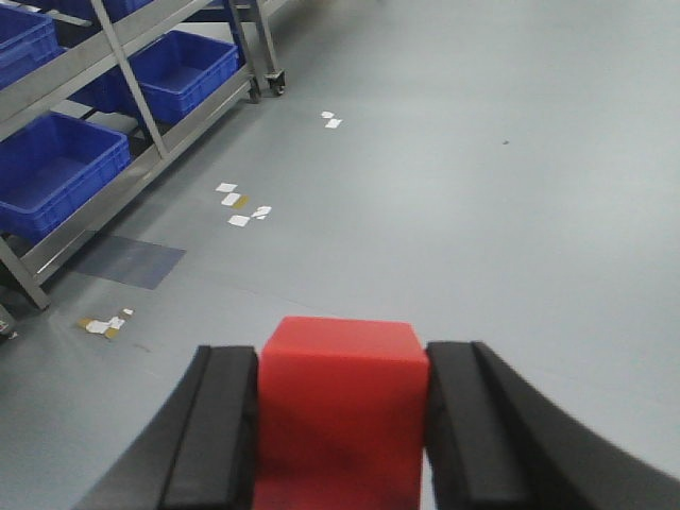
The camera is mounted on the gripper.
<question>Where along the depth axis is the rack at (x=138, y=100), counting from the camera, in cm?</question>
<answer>I'd estimate 177.0 centimetres.</answer>
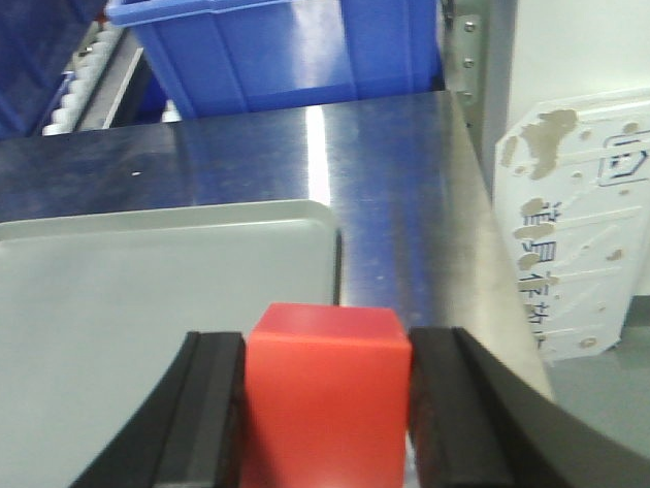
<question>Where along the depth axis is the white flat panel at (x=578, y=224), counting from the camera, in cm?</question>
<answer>I'd estimate 92.4 centimetres.</answer>
